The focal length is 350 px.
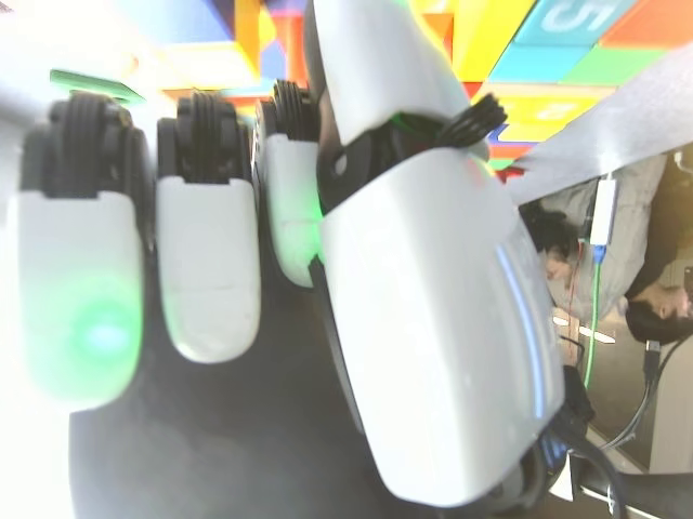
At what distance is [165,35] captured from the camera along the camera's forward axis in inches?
4.64

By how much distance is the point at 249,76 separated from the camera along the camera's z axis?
15.1cm

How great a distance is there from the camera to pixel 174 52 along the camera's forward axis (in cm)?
12.9

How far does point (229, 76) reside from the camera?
14.9 cm

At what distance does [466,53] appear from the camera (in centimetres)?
13.5

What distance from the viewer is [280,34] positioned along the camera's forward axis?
16.7 cm

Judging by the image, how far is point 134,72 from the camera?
145mm

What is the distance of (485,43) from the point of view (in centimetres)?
12.8
